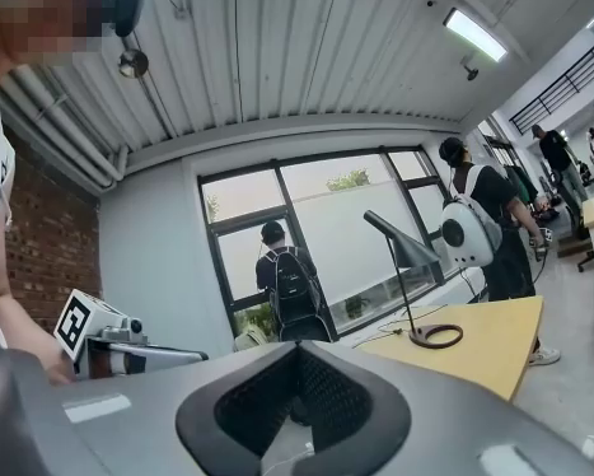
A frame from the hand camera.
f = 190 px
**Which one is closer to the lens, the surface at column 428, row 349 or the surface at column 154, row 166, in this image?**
the surface at column 428, row 349

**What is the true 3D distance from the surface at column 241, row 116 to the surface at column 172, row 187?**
~1.04 metres

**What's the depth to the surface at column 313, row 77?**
~1.65 metres

